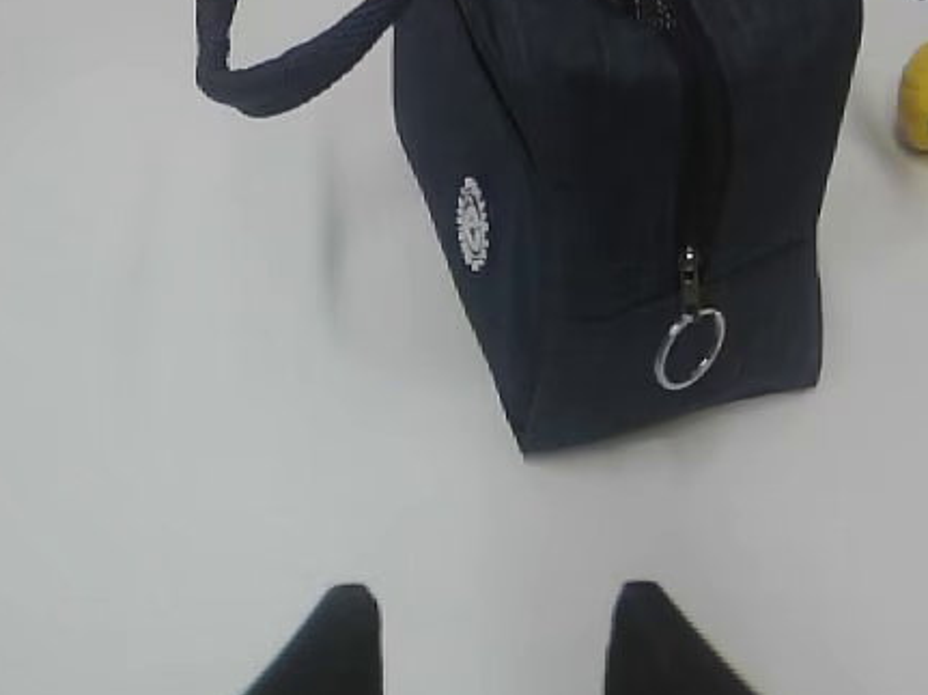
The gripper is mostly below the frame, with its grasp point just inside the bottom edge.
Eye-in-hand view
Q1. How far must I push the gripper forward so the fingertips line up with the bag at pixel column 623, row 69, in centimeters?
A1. 14.5

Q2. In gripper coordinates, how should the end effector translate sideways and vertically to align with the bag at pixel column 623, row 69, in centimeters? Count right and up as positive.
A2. 3.0, 5.6

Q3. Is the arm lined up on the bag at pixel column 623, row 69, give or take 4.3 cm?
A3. No

